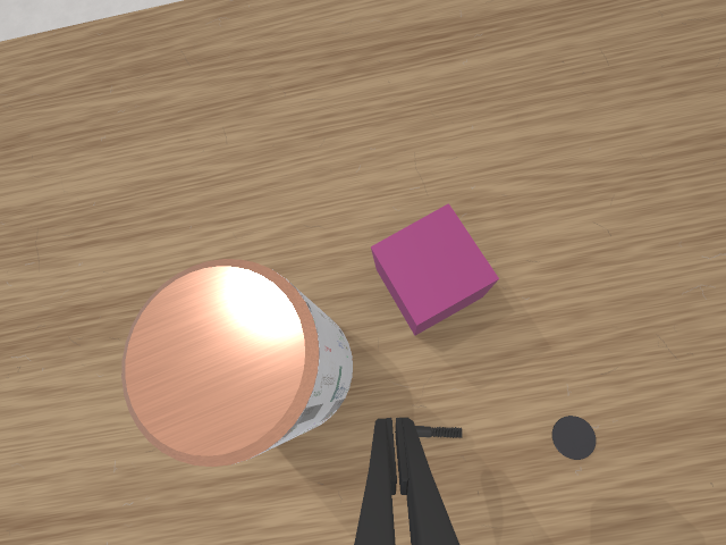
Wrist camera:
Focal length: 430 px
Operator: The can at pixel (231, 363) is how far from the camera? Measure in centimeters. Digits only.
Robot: 15.0
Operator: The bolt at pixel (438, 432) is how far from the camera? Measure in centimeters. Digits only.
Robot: 23.1
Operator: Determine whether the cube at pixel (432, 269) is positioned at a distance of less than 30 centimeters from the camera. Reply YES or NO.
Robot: YES.
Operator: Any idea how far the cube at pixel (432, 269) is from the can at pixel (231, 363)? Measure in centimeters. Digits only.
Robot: 11.0
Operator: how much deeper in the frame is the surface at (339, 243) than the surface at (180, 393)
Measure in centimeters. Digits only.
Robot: 12.5
